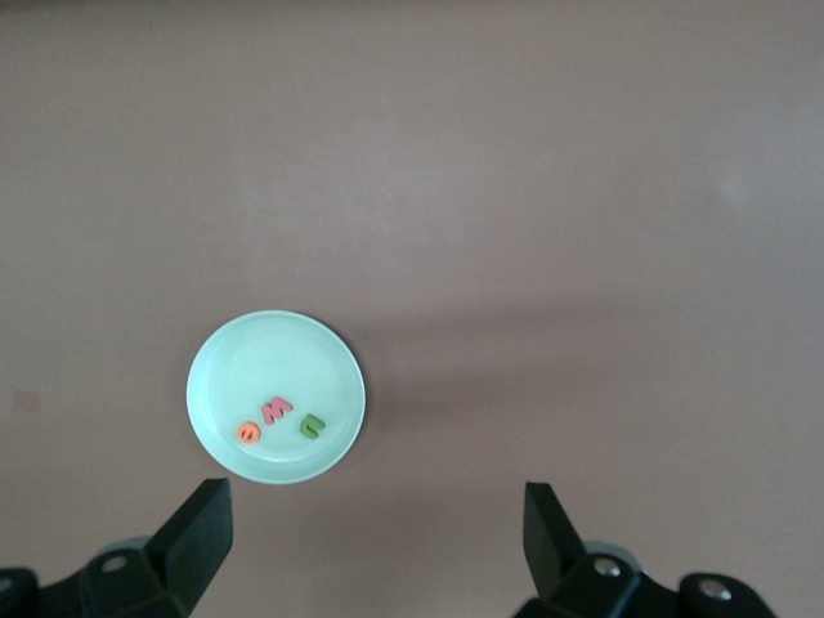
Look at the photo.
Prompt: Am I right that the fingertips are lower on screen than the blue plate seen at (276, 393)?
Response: yes

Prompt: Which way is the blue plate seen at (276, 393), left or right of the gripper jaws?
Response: left

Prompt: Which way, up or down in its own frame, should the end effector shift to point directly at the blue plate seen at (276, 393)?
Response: down

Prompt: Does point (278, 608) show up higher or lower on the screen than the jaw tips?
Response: lower

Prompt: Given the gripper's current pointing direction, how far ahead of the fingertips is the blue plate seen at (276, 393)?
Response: 405 millimetres

